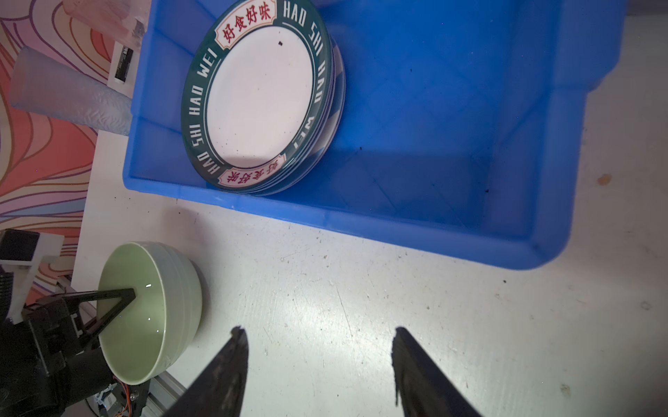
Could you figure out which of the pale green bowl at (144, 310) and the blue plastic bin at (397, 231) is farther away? the pale green bowl
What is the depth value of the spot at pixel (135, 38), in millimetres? 295 millimetres
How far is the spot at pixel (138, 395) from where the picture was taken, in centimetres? 35.2 centimetres
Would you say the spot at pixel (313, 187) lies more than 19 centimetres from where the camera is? yes
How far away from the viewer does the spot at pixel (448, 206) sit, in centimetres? 19.4 centimetres
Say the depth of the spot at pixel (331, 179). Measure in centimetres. 24.4 centimetres
